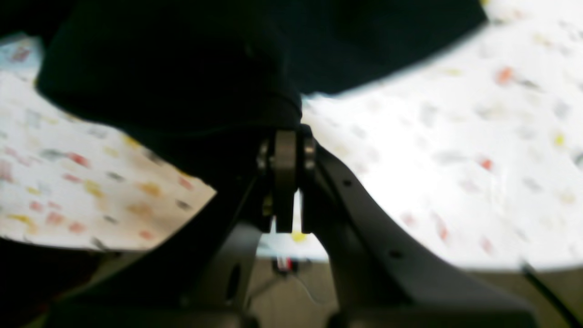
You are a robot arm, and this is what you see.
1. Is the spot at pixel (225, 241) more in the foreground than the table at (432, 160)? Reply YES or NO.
YES
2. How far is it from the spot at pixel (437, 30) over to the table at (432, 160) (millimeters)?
83 mm
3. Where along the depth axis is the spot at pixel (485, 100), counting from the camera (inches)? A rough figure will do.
6 in
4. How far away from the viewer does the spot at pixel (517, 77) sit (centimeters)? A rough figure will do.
16 cm
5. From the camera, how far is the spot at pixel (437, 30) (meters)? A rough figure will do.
0.16 m
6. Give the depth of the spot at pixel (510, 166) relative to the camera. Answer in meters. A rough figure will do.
0.16 m
